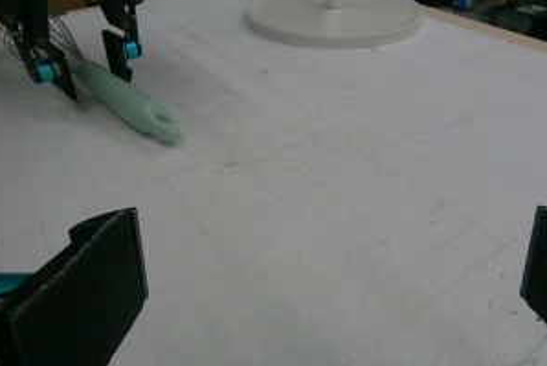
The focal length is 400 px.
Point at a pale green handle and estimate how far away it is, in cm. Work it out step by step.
Position in the image: (131, 103)
Edge pixels: (119, 115), (136, 89)
Size in pixels = √((136 - 119)² + (115 - 89)²) = 31 px
Real size ≈ 2.3 cm
Distance = focal length · real size / size in pixels = 400 · 2.3 / 31 = 29.7 cm
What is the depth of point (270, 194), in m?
0.24
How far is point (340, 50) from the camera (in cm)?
40.1
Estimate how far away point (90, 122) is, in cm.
30.2
